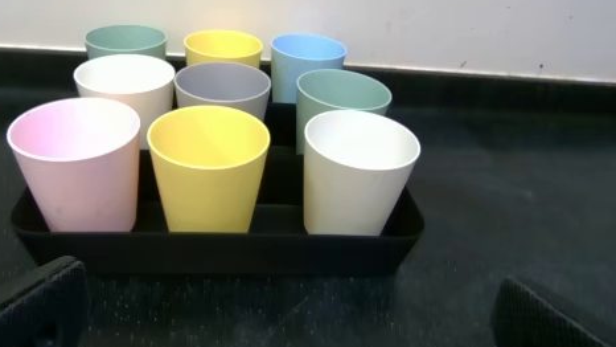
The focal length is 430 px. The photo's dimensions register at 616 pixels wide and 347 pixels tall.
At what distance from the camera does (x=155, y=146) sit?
27.8cm

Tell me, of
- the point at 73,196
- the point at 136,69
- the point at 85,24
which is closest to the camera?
the point at 73,196

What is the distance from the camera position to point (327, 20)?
0.502 meters

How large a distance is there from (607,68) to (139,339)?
2.049 feet

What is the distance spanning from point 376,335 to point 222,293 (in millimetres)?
103

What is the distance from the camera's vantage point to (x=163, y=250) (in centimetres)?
27.5

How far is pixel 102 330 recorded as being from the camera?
0.248m

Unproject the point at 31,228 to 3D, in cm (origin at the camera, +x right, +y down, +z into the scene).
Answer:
(-18.5, 3.7, 27.0)

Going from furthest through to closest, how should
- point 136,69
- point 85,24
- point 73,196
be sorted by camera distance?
1. point 85,24
2. point 136,69
3. point 73,196

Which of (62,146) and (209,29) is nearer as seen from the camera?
(62,146)

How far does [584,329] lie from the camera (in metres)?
0.070

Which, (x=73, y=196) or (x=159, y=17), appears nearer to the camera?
(x=73, y=196)

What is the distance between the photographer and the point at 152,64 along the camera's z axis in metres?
0.363

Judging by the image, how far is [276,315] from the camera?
27.8 cm

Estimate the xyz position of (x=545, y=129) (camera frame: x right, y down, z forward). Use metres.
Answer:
(0.298, -0.057, 0.568)

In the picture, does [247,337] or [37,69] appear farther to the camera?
[37,69]

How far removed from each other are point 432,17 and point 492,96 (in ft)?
0.452

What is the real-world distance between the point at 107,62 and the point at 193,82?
0.075 metres

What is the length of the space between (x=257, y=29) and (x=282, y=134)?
6.10 inches

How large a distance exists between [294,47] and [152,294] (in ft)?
0.951

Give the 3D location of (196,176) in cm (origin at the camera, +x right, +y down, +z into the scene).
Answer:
(-6.8, 0.2, 25.6)

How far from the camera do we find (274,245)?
0.287 metres

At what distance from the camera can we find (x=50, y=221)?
0.269 meters
